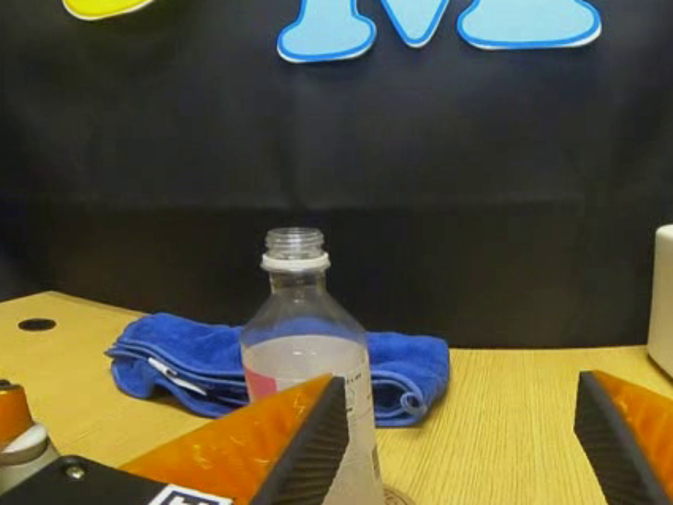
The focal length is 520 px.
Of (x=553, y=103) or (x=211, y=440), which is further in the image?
(x=553, y=103)

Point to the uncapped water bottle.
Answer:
[307,368]

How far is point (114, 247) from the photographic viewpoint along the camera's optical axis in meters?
0.710

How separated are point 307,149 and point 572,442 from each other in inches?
16.79

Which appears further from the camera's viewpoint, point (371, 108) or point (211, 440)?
point (371, 108)

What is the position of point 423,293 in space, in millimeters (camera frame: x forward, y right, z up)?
(549, 93, -52)

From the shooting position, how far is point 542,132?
18.37 inches

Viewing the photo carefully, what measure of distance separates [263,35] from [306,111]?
0.125m

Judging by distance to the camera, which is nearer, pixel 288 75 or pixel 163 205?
pixel 288 75

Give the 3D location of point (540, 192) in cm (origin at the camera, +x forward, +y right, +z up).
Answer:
(48.0, 20.4, 6.6)

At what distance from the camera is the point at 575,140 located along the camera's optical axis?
0.456 meters

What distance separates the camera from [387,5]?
49.5 cm

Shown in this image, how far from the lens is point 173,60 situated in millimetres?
613

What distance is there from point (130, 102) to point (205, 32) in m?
0.156

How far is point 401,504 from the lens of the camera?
28.0 cm

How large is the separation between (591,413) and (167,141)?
2.062 feet

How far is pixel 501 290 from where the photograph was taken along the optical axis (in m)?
0.517

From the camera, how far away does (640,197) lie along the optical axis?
1.456 feet
